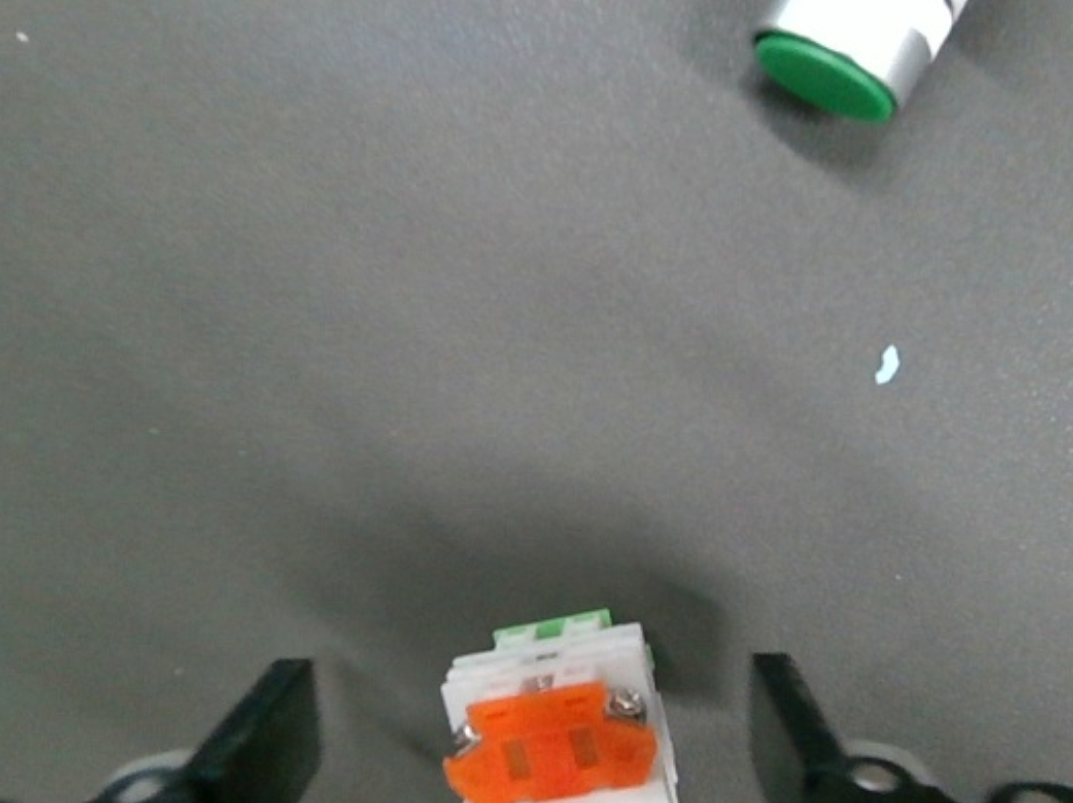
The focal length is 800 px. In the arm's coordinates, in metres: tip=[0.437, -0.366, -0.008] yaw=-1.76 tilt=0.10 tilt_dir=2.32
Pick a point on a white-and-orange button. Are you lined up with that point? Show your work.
White-and-orange button: pixel (559, 773)
Where the gripper would land: (536, 714)
Error right in the image: about 0.008 m
Error up in the image: about 0.007 m (measured parallel to the ground, though from here the point appears below the landing spot)
Image right, in the arm's axes = (cos(yaw), sin(yaw)) = (cos(-1.76), sin(-1.76)) = (-0.188, -0.982)
Image up, in the arm's axes = (-sin(yaw), cos(yaw)) = (0.982, -0.188)
Move = error right * image right + error up * image up = 0.008 * (-0.188, -0.982) + 0.007 * (0.982, -0.188) = (0.005, -0.009) m
Goal = tip + move = (0.437, -0.366) + (0.005, -0.009) = (0.442, -0.375) m
Length of the move = sqrt(0.005^2 + (-0.009)^2) = 0.010 m
Lined up (within 0.02 m)? 0.010 < 0.02, so yes
